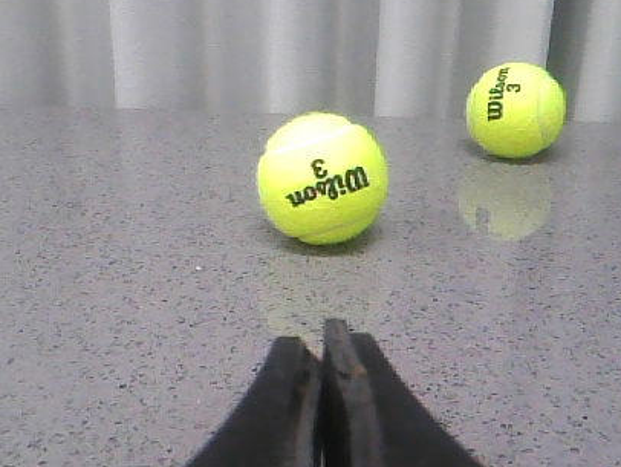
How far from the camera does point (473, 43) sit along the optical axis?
0.657 metres

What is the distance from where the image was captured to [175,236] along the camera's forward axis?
16.01 inches

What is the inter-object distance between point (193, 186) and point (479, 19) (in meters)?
0.318

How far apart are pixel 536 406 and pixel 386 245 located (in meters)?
0.145

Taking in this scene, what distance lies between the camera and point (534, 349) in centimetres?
30.5

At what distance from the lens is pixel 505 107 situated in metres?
0.511

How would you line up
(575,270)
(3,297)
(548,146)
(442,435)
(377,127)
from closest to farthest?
1. (442,435)
2. (3,297)
3. (575,270)
4. (548,146)
5. (377,127)

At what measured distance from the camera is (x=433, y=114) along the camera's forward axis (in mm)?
674

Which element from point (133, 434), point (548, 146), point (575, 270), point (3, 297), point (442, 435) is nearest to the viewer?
point (442, 435)

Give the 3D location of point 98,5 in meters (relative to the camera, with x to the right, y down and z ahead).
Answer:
(-0.180, -0.194, 0.638)

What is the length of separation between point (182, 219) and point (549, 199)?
226 mm

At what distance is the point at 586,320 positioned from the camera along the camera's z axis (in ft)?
1.070

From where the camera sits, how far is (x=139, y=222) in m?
0.424

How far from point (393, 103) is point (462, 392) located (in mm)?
421

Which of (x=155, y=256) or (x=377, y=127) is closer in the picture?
(x=155, y=256)

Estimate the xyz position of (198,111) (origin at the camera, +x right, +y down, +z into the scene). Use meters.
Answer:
(-0.101, -0.111, 0.676)

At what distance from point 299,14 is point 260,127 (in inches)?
4.06

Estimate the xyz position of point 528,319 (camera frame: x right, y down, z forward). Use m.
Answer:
(0.095, 0.037, 0.327)

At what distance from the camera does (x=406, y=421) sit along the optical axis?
3.56 inches

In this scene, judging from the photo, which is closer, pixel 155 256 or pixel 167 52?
pixel 155 256

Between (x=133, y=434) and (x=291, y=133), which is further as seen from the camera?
(x=291, y=133)

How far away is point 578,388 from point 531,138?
271 millimetres

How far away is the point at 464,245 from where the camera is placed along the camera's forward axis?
0.398 meters
